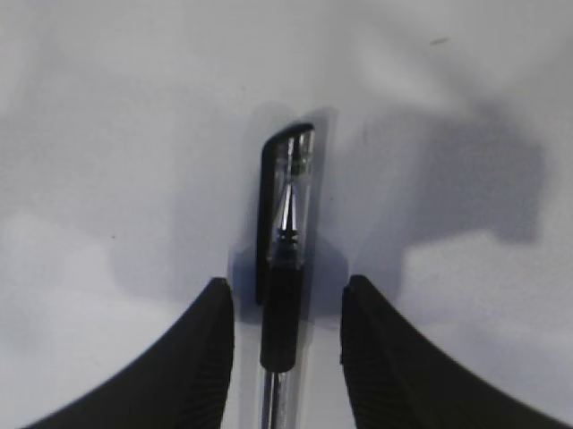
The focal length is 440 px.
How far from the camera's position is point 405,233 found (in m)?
0.12

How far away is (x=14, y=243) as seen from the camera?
0.13m

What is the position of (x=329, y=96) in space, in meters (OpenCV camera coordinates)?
(0.010, -0.025, 0.109)

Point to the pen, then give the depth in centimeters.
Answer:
[284, 269], 11.7 centimeters

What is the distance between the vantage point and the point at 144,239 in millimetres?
125

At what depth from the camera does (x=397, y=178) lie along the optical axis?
0.11 meters

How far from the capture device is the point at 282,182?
11.0cm

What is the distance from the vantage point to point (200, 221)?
0.12 m

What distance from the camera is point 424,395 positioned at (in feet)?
0.22

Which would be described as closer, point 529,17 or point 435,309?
point 529,17

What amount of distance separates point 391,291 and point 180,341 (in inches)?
2.49

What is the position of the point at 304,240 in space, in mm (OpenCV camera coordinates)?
(4, 12, 117)

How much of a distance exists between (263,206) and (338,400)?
0.07 metres

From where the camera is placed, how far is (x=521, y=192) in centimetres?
11.3

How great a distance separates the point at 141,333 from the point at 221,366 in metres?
0.04

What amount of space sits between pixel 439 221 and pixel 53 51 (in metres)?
0.11
